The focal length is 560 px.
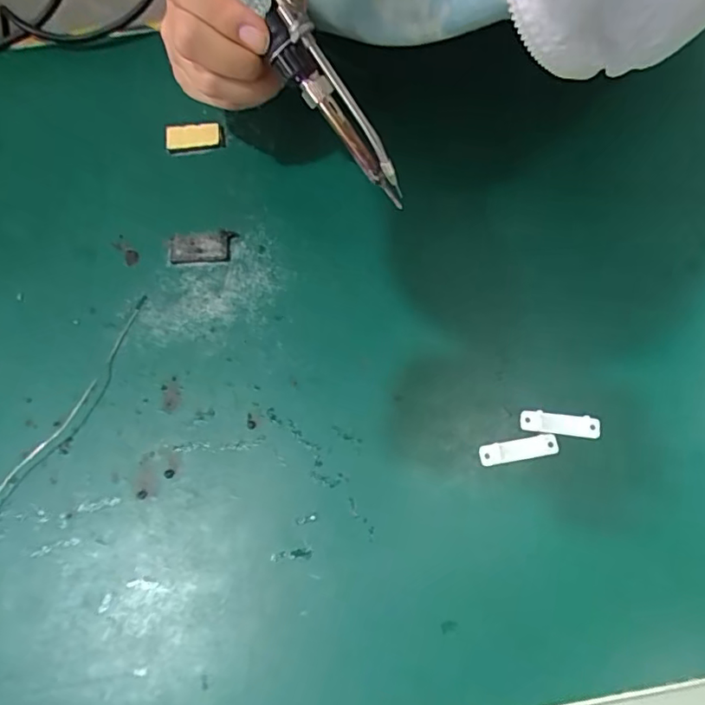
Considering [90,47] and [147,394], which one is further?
[90,47]

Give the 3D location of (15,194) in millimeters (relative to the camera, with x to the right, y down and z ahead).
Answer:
(-188, -88, 310)

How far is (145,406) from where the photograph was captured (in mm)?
275

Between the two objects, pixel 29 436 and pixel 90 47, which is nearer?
pixel 29 436

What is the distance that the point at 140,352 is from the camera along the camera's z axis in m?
0.284

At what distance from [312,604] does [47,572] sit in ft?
0.398

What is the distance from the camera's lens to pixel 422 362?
0.909 ft

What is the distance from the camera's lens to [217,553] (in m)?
0.253

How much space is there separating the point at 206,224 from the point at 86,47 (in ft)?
0.465

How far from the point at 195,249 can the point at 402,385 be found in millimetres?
133

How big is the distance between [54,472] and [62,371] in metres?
0.050

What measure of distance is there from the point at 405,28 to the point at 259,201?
115mm

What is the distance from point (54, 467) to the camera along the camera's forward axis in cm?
26.7

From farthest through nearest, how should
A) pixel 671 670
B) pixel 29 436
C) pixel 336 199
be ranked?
pixel 336 199 > pixel 29 436 > pixel 671 670

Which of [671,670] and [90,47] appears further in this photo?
[90,47]

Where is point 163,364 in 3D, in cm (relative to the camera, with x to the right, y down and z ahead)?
(-9.6, 0.6, 28.3)

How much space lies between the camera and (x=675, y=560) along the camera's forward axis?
25.4cm

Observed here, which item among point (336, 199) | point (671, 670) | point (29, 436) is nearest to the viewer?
point (671, 670)

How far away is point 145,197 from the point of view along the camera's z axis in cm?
31.2

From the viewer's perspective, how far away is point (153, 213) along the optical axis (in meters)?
0.308

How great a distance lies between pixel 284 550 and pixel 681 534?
183 millimetres

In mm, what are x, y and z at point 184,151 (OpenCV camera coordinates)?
(-96, -115, 318)

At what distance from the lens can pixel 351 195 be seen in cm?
30.8
